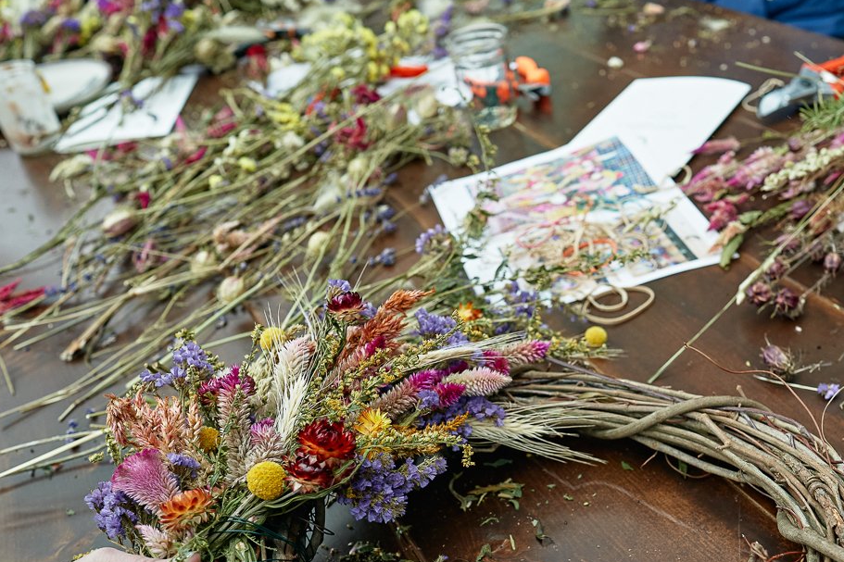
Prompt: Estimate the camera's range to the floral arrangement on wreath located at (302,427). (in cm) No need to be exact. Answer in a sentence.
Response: Looking through the camera, the floral arrangement on wreath located at (302,427) is about 61 centimetres away.

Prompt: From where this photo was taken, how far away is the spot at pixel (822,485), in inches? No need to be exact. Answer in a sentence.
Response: The spot at pixel (822,485) sits 24 inches from the camera.

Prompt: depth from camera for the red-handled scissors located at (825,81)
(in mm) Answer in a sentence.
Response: Along the camera's viewing axis, the red-handled scissors located at (825,81) is 1002 millimetres out.

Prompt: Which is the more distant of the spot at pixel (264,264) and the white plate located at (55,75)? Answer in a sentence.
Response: Of the spot at pixel (264,264) and the white plate located at (55,75), the more distant from the viewpoint is the white plate located at (55,75).

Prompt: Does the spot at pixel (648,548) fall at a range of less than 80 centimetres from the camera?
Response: Yes

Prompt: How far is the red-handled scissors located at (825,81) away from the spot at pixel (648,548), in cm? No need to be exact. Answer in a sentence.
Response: The real-world distance between the red-handled scissors located at (825,81) and the spot at pixel (648,548) is approximately 56 centimetres.

